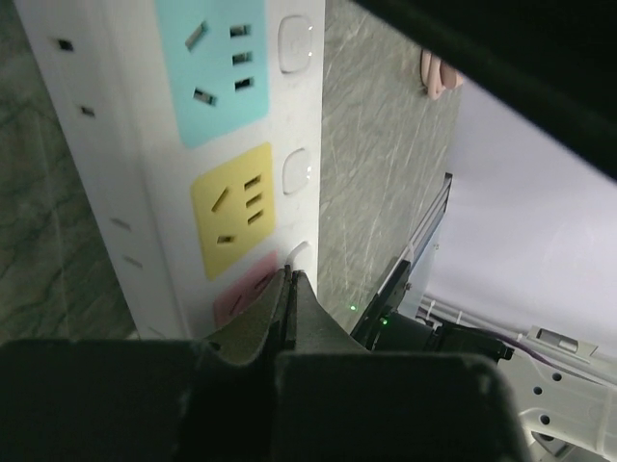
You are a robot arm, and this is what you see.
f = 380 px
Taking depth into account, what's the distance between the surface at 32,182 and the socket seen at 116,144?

I get 27 mm.

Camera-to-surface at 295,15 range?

It's roughly 108 mm from the lens.

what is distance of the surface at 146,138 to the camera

About 82 mm from the camera.

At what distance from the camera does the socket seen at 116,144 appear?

Its depth is about 83 mm.

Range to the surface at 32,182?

91 mm from the camera.

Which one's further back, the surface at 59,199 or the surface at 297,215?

The surface at 297,215 is deeper.

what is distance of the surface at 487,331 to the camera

I'd say 392 mm.

